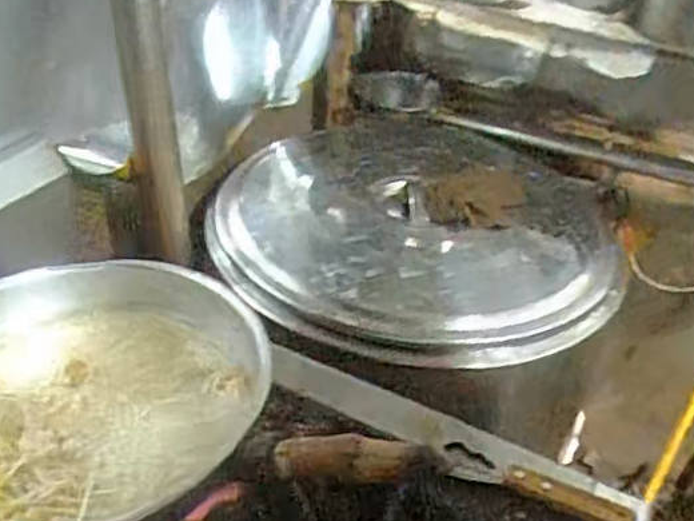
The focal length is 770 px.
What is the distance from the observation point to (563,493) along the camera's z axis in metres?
0.660

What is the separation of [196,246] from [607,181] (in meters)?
0.632

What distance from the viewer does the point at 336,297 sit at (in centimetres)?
85.0

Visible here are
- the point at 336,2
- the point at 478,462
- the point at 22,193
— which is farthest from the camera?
the point at 336,2

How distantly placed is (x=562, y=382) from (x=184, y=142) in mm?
871

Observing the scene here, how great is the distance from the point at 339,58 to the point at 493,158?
11.46 inches

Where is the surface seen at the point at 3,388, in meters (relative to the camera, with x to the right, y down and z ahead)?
(-0.310, 0.115, 0.688)

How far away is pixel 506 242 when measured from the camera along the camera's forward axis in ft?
3.128

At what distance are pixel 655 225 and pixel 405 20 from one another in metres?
0.528

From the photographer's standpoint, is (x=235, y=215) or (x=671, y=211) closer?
(x=235, y=215)

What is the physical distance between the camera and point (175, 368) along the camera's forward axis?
0.711 meters

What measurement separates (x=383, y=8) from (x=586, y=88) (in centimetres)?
37.8

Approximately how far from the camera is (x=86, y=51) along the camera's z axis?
3.510 ft

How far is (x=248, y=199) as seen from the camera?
1.035 metres

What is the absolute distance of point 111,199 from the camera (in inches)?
35.34

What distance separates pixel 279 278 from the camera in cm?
85.9

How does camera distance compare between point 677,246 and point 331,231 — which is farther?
point 677,246

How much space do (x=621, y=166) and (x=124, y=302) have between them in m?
0.797

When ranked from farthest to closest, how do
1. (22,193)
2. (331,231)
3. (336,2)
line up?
(336,2) > (331,231) > (22,193)

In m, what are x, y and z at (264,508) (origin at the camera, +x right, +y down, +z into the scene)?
(-0.066, 0.199, 0.615)

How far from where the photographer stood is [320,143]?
1.136 metres

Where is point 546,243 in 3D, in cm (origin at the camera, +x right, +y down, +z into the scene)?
(25.0, -2.1, 96.6)
